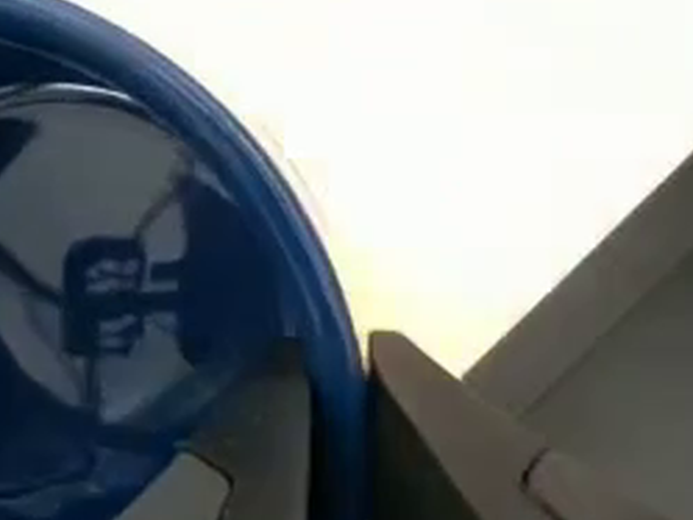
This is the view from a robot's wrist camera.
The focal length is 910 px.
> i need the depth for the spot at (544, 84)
21.3 cm
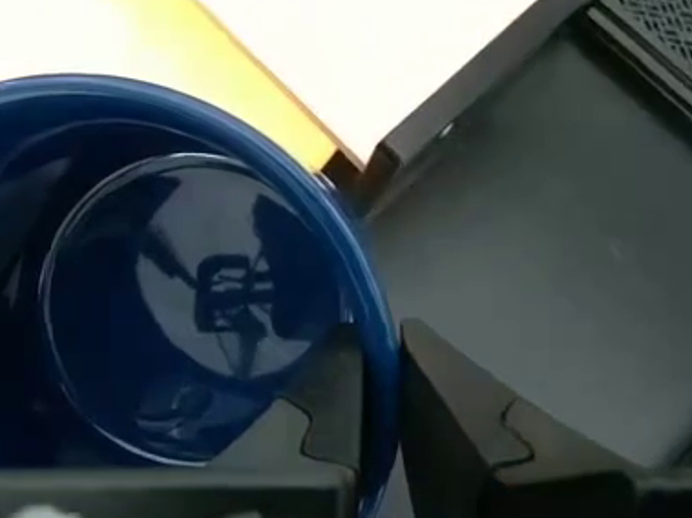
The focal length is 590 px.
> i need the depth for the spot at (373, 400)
9.3 cm
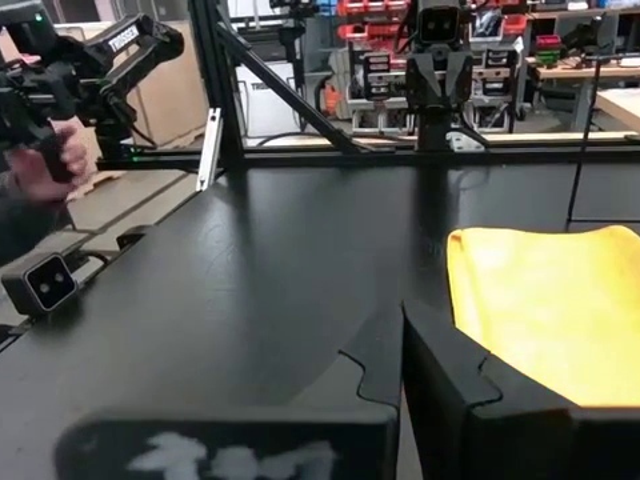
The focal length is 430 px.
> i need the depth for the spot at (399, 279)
42.3 cm
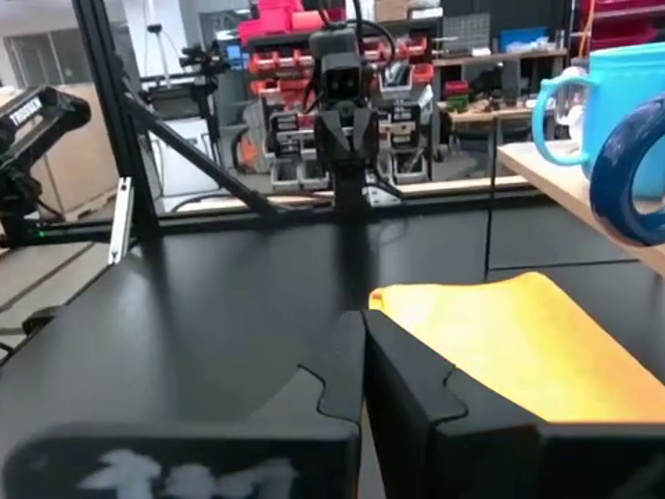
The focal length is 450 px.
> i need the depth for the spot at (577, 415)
32.1 cm
